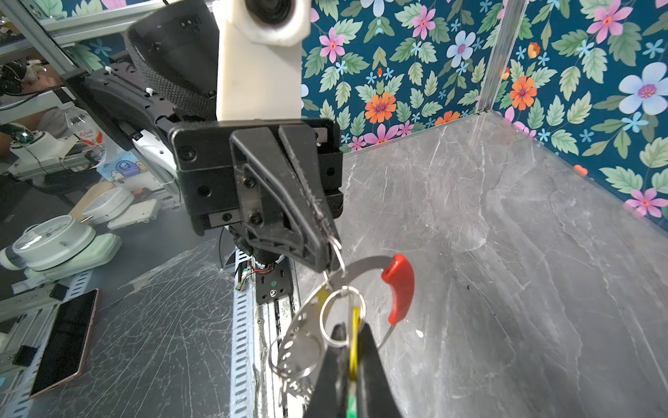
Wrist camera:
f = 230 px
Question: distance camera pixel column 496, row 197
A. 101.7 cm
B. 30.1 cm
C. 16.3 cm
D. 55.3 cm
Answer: D.

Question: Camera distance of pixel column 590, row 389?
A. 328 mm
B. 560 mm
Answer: A.

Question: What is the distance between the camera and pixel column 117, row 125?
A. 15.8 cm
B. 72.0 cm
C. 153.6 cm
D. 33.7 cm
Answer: D.

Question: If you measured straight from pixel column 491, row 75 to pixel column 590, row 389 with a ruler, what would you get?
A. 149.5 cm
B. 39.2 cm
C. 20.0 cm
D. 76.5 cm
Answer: D.

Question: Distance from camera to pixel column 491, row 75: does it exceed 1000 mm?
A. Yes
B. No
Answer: B.

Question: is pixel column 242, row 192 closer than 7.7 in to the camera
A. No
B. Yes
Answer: B.

